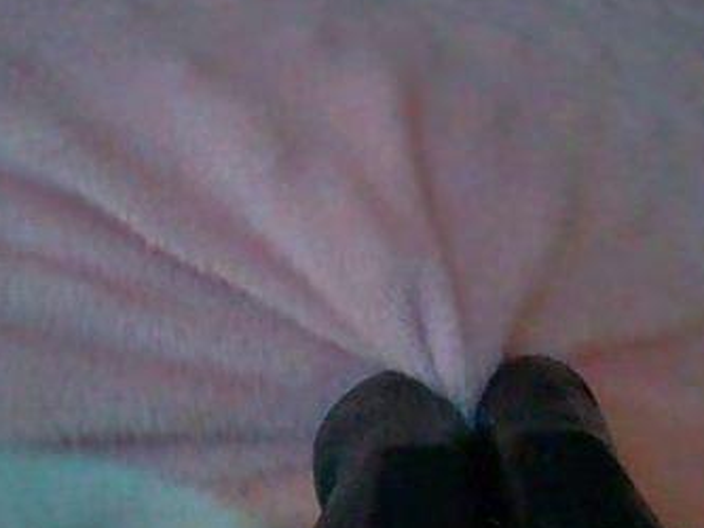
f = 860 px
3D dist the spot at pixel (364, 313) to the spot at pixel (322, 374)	0.9cm
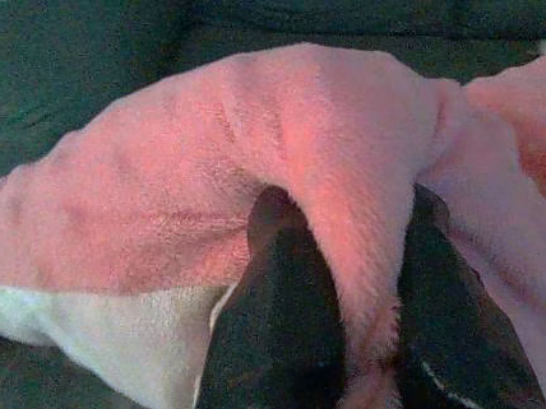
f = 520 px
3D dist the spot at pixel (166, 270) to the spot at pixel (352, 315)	6.5cm
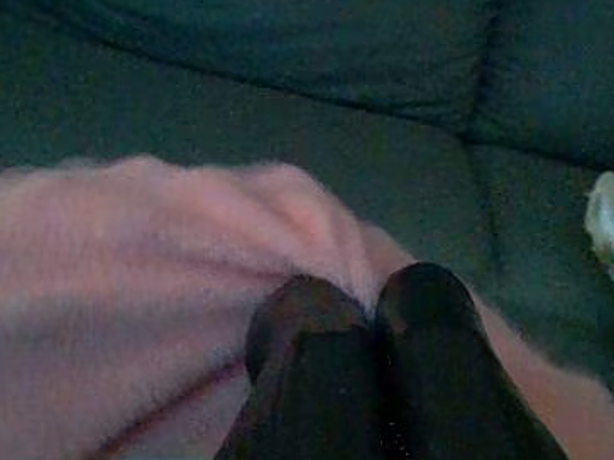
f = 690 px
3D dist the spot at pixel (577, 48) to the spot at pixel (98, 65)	44.5cm
